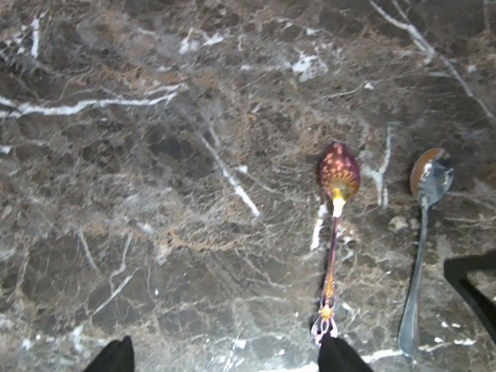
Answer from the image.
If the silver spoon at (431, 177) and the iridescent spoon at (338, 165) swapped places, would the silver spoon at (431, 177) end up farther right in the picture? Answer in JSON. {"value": "no"}
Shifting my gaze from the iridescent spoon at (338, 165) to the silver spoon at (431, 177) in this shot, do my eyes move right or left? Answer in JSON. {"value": "right"}
